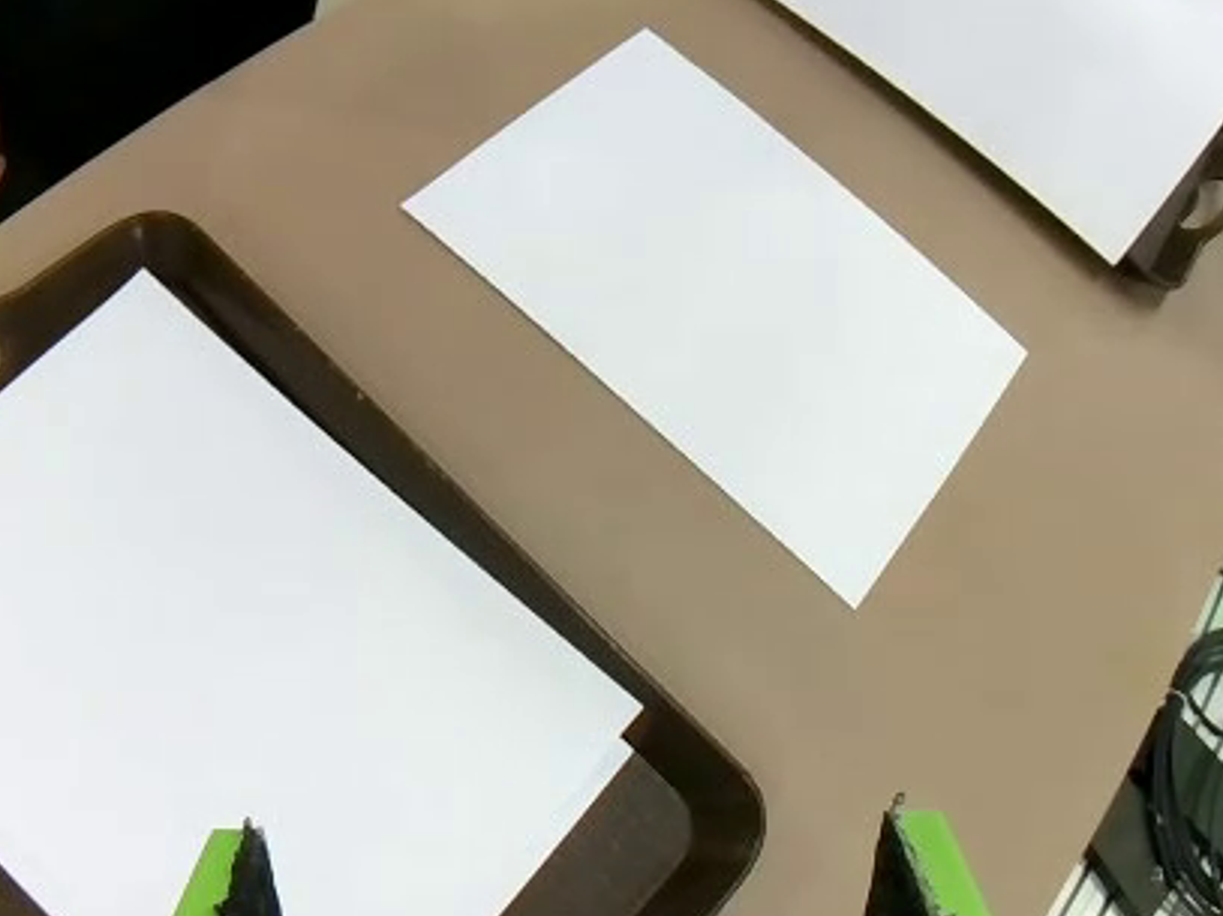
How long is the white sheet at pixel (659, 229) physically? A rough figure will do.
12 inches.

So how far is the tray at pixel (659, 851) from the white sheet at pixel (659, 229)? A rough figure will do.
12 inches.

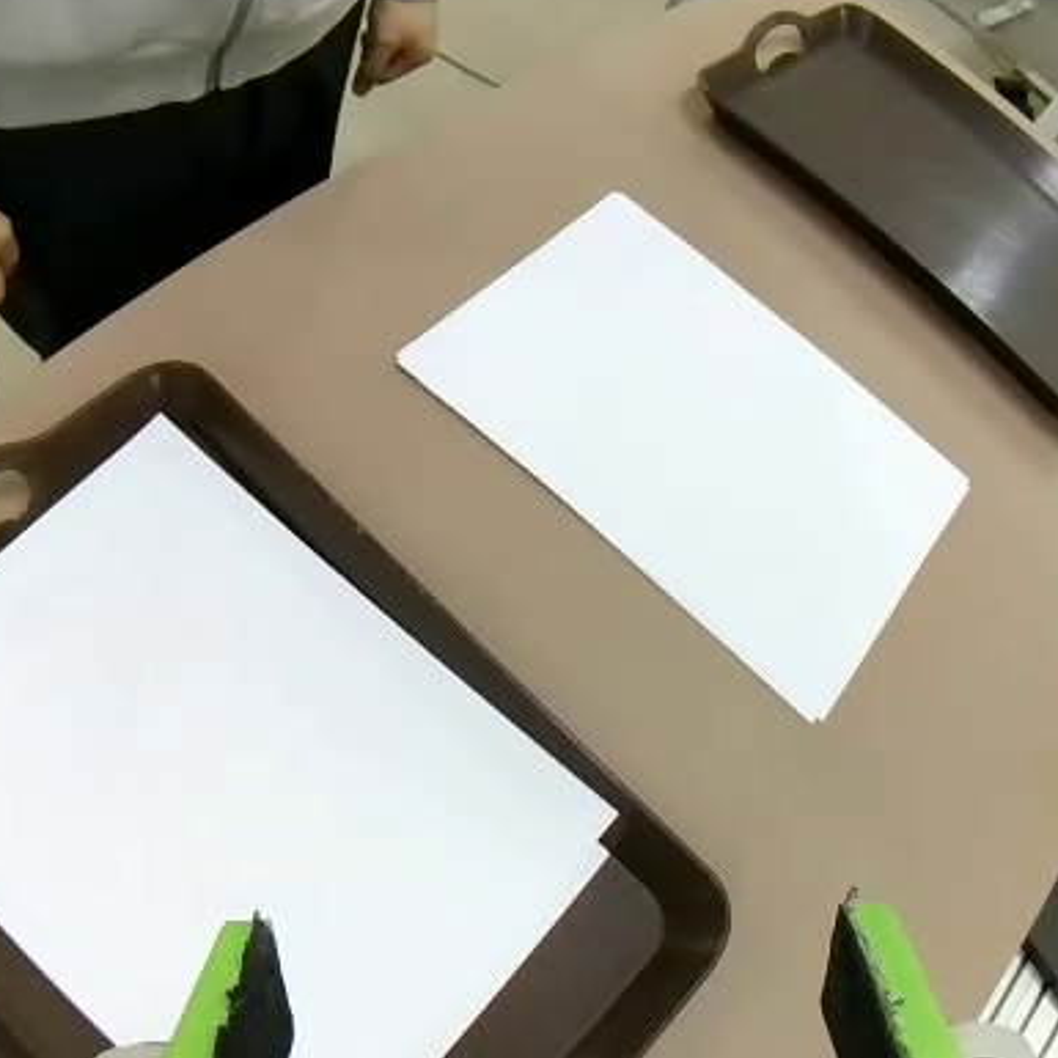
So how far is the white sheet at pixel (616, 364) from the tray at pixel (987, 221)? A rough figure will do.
15 inches.

